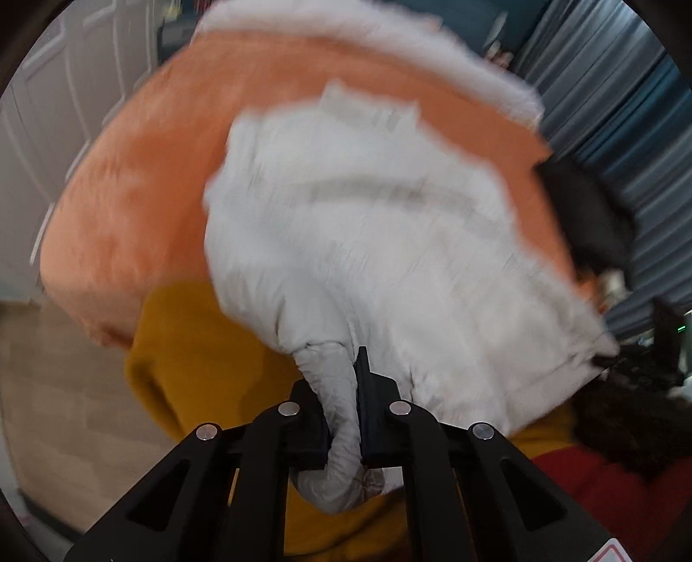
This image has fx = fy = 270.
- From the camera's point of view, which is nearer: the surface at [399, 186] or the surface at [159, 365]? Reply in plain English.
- The surface at [159, 365], by the look of it.
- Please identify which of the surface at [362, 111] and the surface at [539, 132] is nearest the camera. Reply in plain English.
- The surface at [362, 111] sits closer.
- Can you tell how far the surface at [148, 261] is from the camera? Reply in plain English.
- About 27.9cm.
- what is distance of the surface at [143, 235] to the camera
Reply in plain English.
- Close to 28.7cm.
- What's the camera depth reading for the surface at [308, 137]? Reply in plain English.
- About 39.3cm from the camera.
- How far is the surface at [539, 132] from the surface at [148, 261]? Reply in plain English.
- I'd say 192.3cm.
